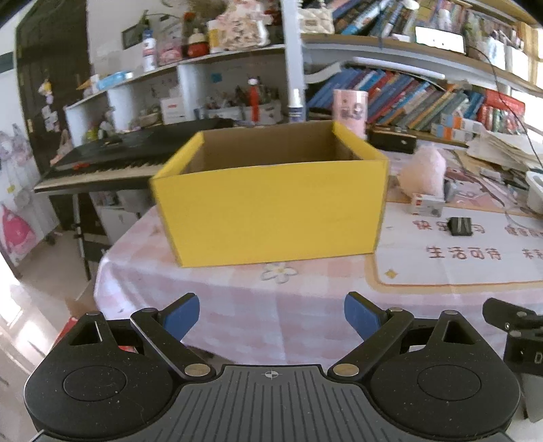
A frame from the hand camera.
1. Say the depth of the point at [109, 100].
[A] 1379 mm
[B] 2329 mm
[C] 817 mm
C
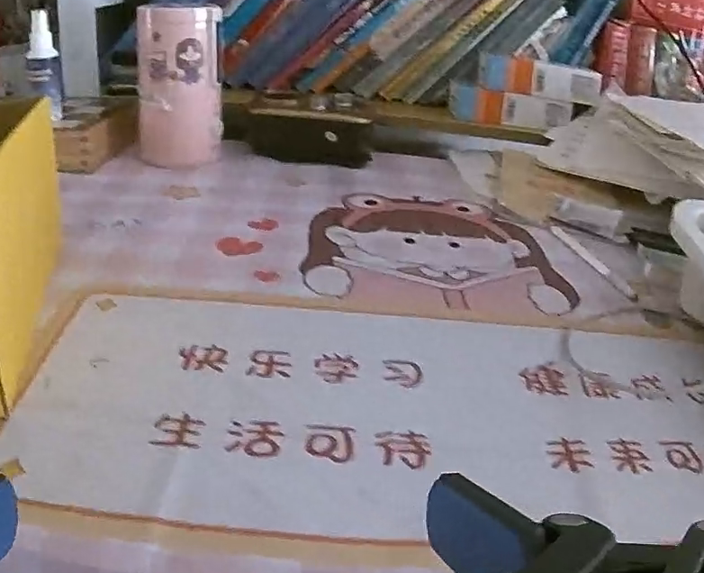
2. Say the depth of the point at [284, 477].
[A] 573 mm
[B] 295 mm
B
